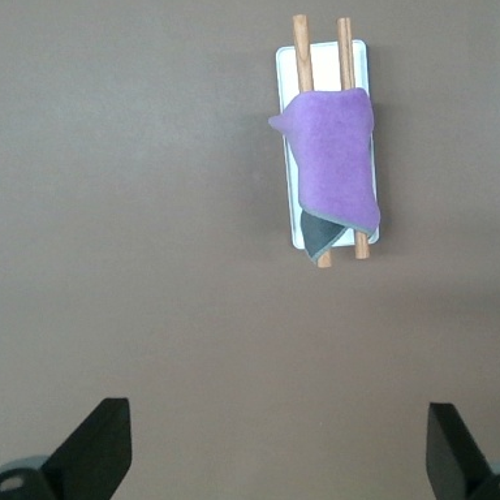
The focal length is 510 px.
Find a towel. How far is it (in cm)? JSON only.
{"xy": [324, 126], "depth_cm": 48.2}
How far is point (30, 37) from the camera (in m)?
0.607
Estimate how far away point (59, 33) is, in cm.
60.5
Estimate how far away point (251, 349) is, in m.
0.657
